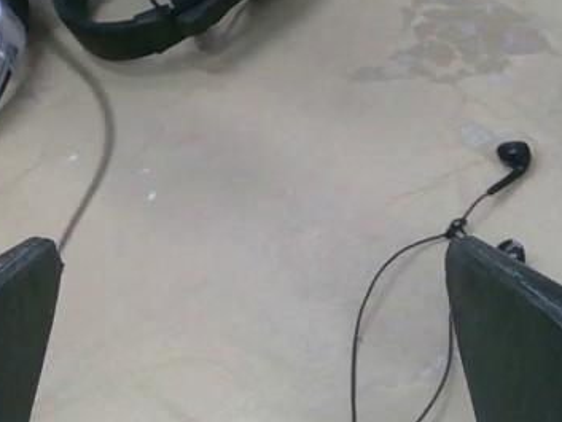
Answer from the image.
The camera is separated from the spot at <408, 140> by 0.384 m.
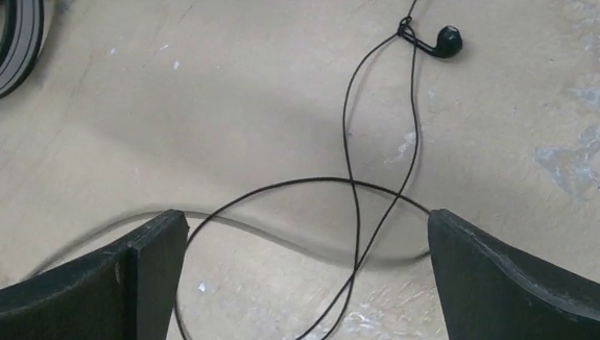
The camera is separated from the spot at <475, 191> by 0.242 m.
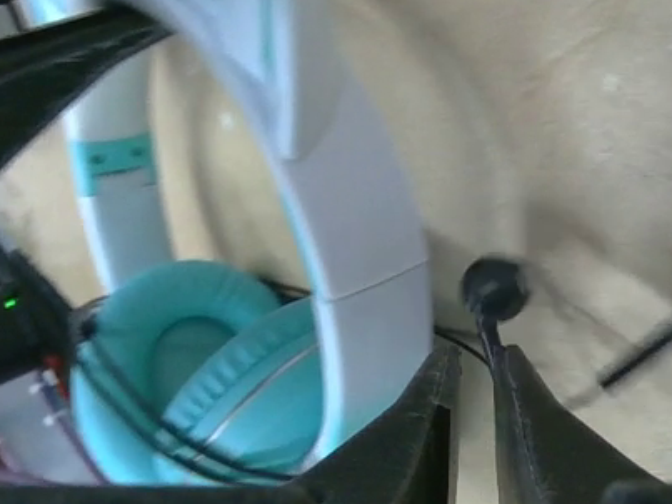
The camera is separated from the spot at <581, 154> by 0.155 m.
